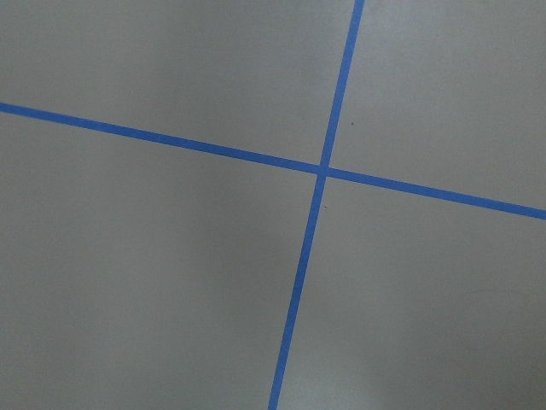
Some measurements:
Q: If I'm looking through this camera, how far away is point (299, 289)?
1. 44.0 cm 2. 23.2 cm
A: 1
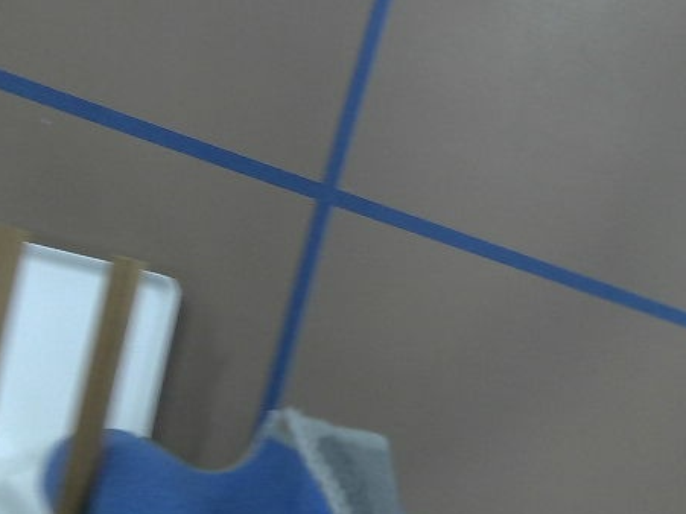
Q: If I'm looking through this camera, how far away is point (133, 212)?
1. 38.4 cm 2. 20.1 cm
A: 1
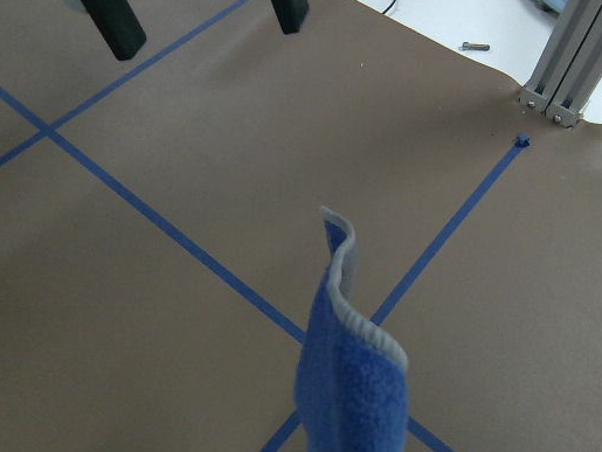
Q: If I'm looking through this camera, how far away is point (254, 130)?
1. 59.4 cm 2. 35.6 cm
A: 1
